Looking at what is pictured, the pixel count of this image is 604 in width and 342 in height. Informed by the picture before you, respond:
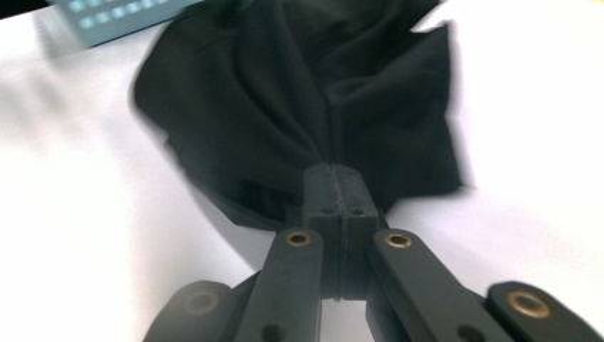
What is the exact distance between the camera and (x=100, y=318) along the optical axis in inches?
5.48

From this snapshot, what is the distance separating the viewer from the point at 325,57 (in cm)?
19.6

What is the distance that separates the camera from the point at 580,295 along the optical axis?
125mm

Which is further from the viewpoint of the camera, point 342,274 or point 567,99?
point 567,99

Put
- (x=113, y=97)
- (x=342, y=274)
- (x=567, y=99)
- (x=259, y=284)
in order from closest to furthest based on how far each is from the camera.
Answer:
1. (x=259, y=284)
2. (x=342, y=274)
3. (x=567, y=99)
4. (x=113, y=97)

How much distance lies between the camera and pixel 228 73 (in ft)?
0.588

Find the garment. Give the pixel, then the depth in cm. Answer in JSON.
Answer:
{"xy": [285, 91], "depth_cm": 17.5}

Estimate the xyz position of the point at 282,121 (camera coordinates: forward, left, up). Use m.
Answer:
(0.166, 0.010, 0.026)

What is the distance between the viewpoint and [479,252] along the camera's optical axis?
0.141 meters

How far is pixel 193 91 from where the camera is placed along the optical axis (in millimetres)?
179

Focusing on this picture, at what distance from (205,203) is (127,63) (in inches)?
7.73

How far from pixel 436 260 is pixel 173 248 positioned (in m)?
0.135

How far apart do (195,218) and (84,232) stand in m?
0.063

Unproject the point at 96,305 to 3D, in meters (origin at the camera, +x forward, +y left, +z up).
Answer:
(0.143, 0.096, -0.063)

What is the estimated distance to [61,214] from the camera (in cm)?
18.0

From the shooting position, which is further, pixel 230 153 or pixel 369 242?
pixel 230 153

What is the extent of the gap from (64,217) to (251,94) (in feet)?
0.426

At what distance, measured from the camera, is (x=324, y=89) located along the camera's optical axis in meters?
0.177
